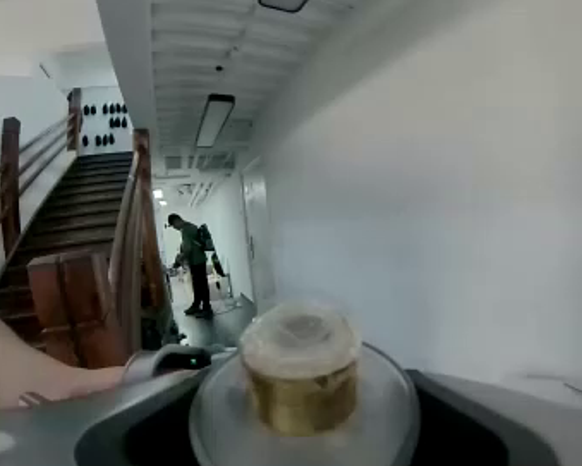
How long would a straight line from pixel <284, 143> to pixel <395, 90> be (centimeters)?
139.2 centimeters
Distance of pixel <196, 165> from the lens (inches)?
165.3 inches
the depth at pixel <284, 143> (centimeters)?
238.8 centimeters
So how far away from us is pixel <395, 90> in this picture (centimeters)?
112.7 centimeters
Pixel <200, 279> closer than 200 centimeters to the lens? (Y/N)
N
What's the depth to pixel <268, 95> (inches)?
99.2 inches
